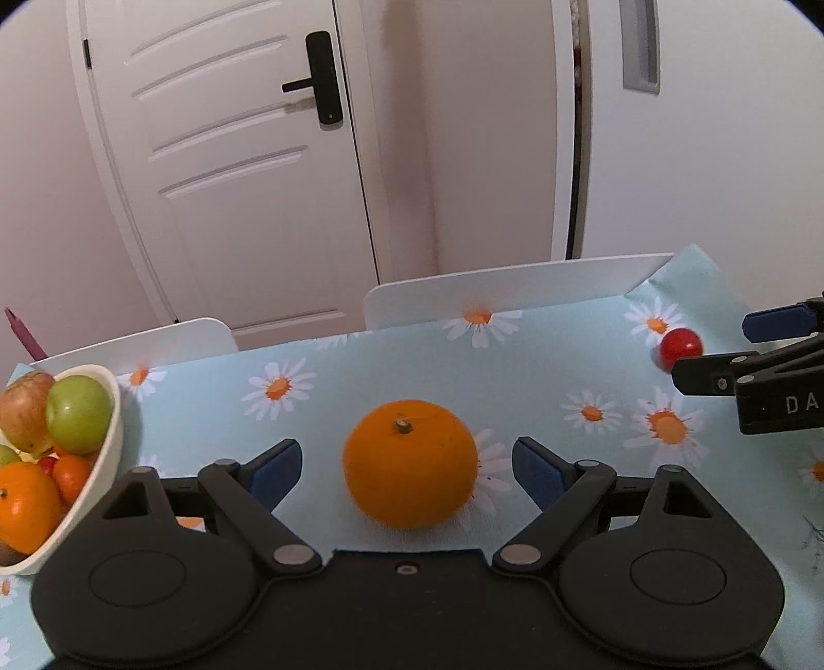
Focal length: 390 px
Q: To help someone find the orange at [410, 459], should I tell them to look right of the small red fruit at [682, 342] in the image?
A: no
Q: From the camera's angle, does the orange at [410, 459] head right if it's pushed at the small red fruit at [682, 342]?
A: yes
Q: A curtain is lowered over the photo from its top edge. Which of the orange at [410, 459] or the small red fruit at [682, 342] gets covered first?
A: the small red fruit
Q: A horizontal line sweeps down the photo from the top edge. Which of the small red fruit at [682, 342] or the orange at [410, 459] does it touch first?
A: the small red fruit
